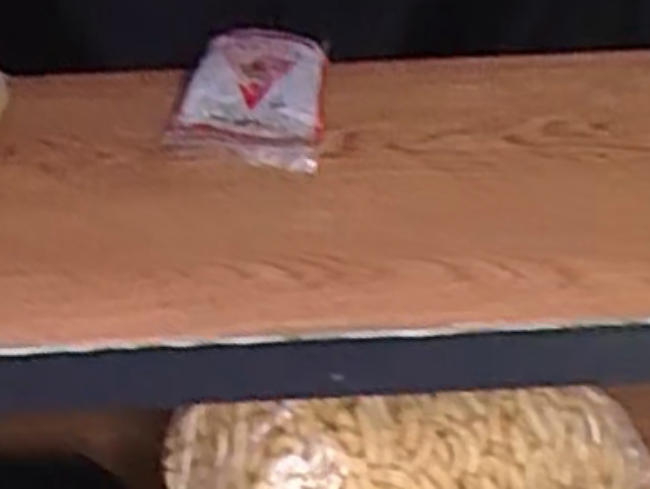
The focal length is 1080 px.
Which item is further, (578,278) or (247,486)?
(247,486)

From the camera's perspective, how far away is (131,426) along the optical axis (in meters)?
0.99

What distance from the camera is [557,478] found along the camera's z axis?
884 mm

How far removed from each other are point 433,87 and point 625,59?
0.552 ft

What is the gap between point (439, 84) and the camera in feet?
2.84

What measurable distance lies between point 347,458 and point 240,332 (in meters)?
0.21

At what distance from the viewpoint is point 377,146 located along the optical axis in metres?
0.79

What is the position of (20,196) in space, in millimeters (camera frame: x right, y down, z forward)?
(-209, -33, 737)

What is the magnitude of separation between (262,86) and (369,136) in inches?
3.43

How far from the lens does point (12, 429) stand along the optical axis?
100.7 centimetres

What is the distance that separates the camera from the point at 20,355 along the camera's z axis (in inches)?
23.41

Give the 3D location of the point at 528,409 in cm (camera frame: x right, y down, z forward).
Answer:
(16.4, 13.3, 87.7)

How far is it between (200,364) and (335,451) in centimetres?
19.6

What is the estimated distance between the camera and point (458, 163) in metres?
0.77

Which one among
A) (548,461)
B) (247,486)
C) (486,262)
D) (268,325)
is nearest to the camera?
(268,325)

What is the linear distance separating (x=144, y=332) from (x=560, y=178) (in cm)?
32.5

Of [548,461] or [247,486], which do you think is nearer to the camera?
[247,486]

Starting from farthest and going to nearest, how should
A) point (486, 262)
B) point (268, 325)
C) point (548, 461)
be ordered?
point (548, 461) > point (486, 262) > point (268, 325)

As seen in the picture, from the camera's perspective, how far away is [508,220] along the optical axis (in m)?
0.70

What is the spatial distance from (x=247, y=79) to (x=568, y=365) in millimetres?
320

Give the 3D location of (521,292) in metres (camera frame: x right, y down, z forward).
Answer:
(0.119, 0.029, 0.661)

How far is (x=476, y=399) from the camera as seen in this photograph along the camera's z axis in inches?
32.87

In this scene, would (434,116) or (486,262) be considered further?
(434,116)
